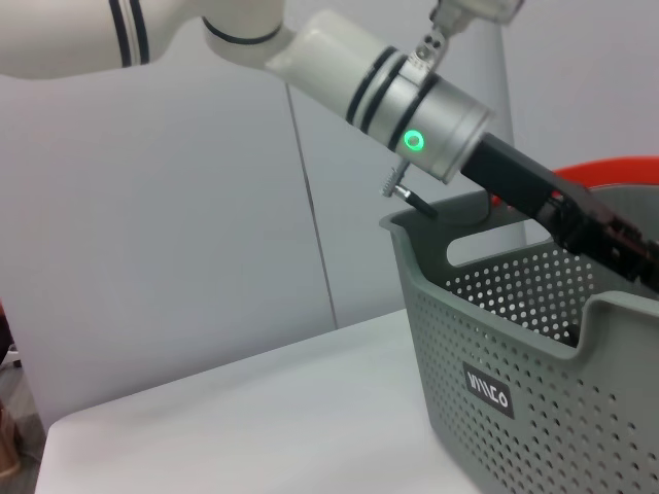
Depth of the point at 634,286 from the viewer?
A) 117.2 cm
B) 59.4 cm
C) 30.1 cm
B
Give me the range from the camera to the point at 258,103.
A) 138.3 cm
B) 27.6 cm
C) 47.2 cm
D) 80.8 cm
D
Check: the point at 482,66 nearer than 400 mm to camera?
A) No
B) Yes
A
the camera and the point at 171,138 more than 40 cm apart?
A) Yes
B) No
A
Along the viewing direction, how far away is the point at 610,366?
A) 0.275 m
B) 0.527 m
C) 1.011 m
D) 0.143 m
A
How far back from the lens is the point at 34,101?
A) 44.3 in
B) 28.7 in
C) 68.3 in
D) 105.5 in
B
